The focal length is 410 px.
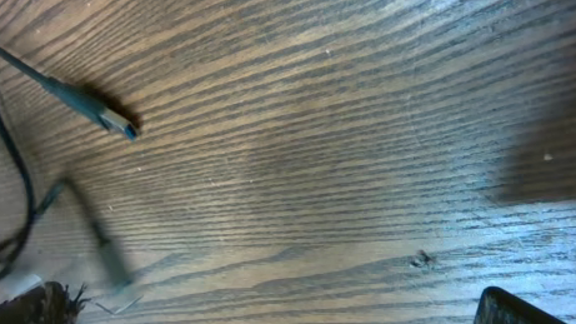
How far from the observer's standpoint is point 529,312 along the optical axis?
0.08 m

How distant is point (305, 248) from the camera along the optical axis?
158 millimetres

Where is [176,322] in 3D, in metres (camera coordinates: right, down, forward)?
(-0.064, 0.092, 0.233)

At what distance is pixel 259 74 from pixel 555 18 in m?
0.08

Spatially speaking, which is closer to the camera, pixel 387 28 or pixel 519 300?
pixel 519 300

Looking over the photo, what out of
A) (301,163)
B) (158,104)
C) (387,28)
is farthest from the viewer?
(158,104)

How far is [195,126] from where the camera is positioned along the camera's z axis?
15.7 cm

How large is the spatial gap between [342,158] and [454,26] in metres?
0.05

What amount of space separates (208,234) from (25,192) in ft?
0.50

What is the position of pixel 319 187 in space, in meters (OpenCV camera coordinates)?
(0.011, 0.009, 0.141)

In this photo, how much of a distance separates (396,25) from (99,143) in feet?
0.49

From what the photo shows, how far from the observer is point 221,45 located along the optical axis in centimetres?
13.5

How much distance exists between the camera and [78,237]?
0.25 meters

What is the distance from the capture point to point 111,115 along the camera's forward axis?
0.570ft

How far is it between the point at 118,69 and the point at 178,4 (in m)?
0.05

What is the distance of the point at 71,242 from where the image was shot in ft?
0.83

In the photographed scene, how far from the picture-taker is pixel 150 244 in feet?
0.69

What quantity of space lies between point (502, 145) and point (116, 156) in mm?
162

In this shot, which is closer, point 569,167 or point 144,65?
point 569,167

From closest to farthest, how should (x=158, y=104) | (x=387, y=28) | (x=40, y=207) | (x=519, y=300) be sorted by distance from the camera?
(x=519, y=300), (x=387, y=28), (x=158, y=104), (x=40, y=207)

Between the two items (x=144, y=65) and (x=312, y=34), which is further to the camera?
(x=144, y=65)

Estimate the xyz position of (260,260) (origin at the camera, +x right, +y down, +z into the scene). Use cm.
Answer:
(-1.2, 4.2, 17.3)

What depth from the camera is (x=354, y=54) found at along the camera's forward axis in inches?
4.53
